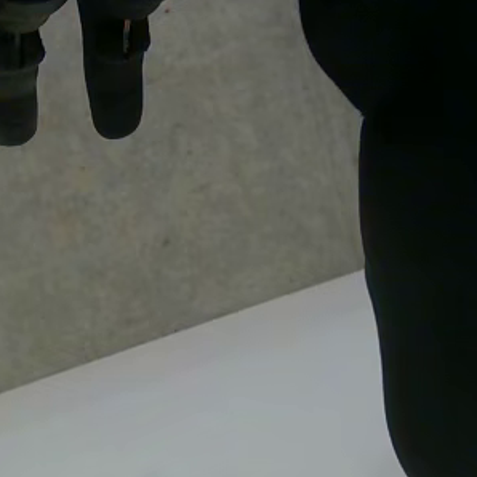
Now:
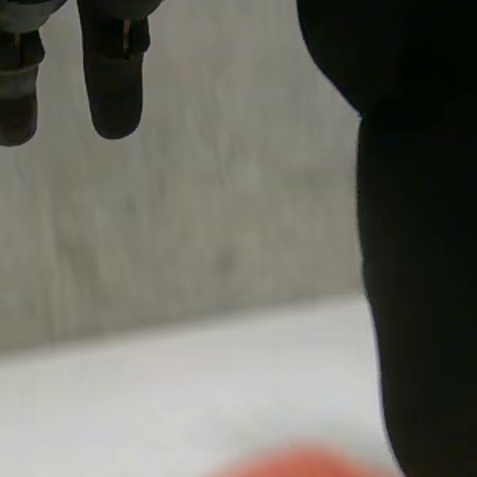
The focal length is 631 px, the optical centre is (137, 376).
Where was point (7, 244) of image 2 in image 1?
[305, 169]
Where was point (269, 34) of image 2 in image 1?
out of view
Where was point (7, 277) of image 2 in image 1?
[308, 203]
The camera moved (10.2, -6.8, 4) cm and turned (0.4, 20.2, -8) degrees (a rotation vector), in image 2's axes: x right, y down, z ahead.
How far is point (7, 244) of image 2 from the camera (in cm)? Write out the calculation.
Same point in image 1: (305, 169)
Lens distortion: small
Without the rotation = (305, 169) rotated by (-0.4, -20.2, 8) degrees = (105, 191)
Shift in x = 105 - 7 = 98 px
Pixels from centre = 105 - 137 = -32 px
Depth = (focal length × move right - pixels from centre × move ahead) / shift = (631 × 10.2 - (-32) × 4) / 98 = (6436.2 - (-128)) / 98 = 6564.2 / 98 = 67.0 cm
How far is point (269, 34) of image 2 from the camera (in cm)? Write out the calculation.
Same point in image 1: out of view, so can't triangulate
Depth ≈ 68.7 cm
